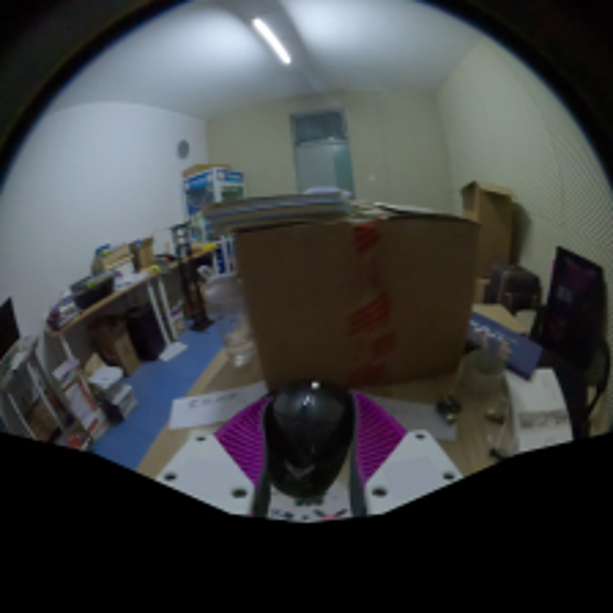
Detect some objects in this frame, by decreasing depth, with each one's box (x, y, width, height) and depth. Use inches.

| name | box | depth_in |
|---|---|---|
| cardboard box | [129, 238, 24, 33] | 80.6 |
| cardboard box | [473, 279, 17, 25] | 62.3 |
| cardboard box | [88, 315, 52, 60] | 60.5 |
| cardboard box | [462, 181, 52, 95] | 54.4 |
| white paper sheet | [170, 380, 98, 50] | 16.7 |
| cardboard box | [235, 213, 244, 176] | 14.5 |
| white paper sheet | [367, 394, 90, 47] | 14.0 |

